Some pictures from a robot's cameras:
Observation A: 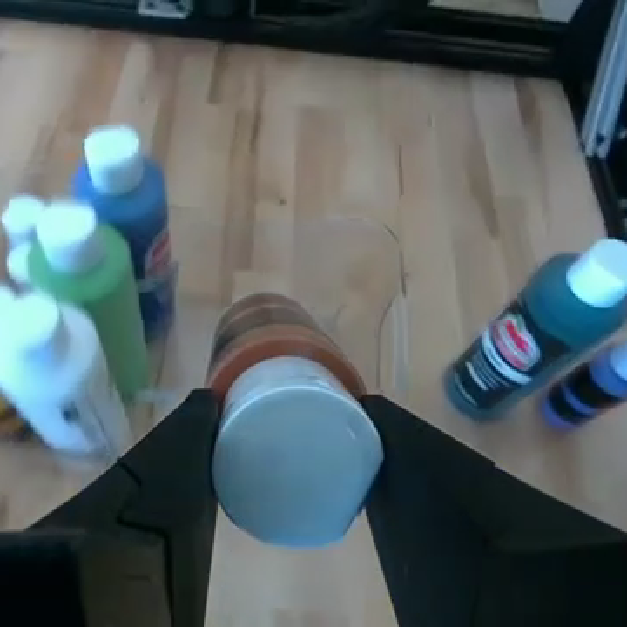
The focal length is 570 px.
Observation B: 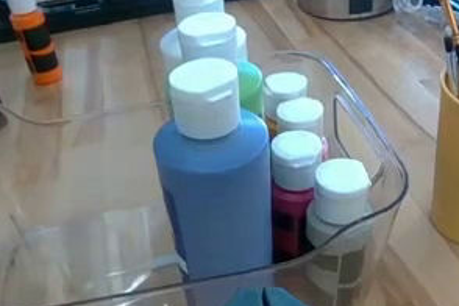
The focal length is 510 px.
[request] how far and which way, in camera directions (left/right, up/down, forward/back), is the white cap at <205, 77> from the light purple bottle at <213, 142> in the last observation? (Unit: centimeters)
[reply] 0 to the left, 2 up, 1 back
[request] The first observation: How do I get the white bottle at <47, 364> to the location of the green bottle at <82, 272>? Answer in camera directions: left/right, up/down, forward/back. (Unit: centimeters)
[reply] 1 to the right, 4 up, 3 forward
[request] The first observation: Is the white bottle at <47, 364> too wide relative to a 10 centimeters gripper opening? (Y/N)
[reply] N
